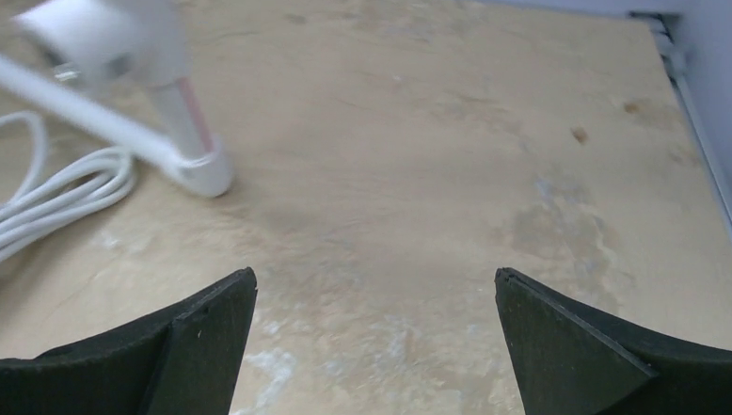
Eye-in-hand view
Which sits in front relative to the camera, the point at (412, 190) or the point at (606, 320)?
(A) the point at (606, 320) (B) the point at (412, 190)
(A) the point at (606, 320)
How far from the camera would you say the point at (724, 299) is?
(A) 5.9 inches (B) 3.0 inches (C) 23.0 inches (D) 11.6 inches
(D) 11.6 inches
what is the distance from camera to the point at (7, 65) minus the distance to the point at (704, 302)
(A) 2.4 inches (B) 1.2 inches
(A) 2.4 inches
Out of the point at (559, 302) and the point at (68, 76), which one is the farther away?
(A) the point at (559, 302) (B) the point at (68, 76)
(B) the point at (68, 76)
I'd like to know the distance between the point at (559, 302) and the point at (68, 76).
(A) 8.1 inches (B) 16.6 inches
(A) 8.1 inches
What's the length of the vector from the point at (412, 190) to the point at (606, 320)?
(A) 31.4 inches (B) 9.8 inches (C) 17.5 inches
(B) 9.8 inches
